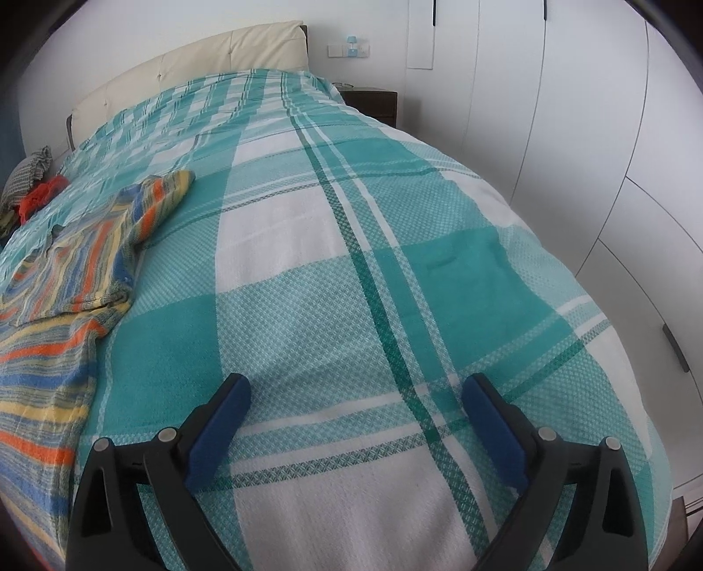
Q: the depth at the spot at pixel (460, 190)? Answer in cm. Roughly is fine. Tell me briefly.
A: The spot at pixel (460, 190) sits about 18 centimetres away.
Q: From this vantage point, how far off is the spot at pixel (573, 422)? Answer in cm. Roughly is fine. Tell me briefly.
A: Looks like 8 centimetres.
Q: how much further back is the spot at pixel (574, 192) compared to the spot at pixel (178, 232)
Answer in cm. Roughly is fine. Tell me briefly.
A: Something like 40 centimetres.
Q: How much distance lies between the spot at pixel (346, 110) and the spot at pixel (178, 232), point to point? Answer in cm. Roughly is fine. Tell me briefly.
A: About 40 centimetres, straight-line.
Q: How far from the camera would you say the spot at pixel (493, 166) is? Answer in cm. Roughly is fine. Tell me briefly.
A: Looks like 91 centimetres.
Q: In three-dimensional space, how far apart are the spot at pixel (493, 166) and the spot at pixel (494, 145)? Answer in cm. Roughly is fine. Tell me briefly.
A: Roughly 10 centimetres.
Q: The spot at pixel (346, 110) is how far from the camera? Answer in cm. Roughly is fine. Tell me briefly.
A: Maybe 40 centimetres.
